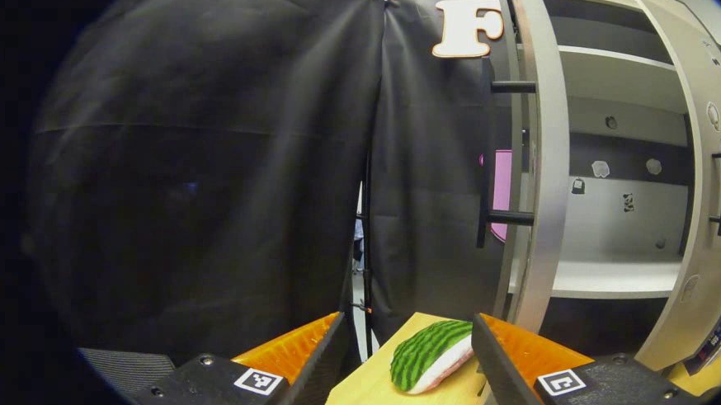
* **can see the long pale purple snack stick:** No
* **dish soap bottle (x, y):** No dish soap bottle in this image
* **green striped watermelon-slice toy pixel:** x=431, y=355
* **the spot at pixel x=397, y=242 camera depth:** 761 mm
